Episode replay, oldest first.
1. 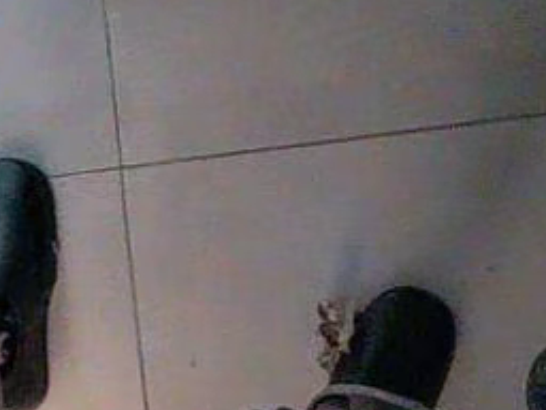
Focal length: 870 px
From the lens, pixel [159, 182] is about 61.9 cm away.
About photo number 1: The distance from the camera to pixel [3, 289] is 57.6 cm.
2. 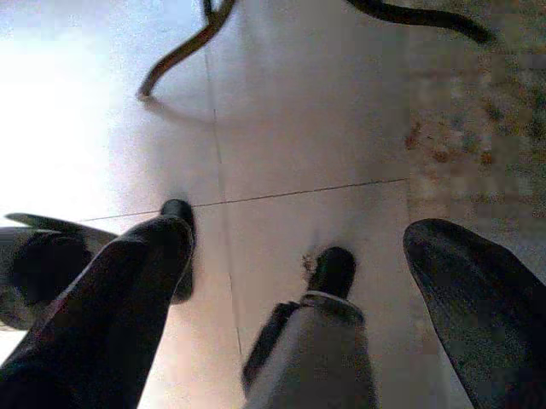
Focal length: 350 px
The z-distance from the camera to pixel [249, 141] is 62.3 cm.
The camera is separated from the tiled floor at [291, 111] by 61.6 cm.
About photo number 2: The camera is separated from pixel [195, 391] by 64.5 cm.
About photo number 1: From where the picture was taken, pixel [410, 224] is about 60.5 cm away.
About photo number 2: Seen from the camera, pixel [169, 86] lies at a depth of 62.9 cm.
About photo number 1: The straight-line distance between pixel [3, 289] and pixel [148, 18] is 21.3 cm.
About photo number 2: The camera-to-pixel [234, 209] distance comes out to 63.0 cm.
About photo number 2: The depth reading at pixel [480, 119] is 60.3 cm.
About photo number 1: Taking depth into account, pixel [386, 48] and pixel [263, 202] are 13.2 cm apart.
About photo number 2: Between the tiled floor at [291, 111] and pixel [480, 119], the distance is 33.0 cm.
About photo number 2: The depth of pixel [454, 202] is 60.6 cm.
